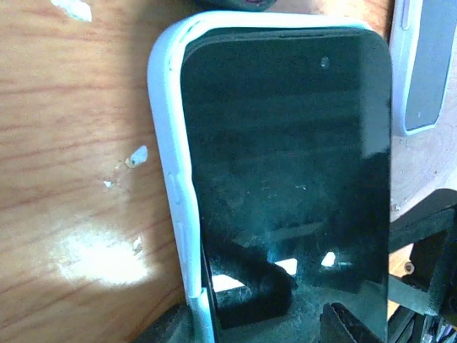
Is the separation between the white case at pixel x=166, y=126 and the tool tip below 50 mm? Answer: no
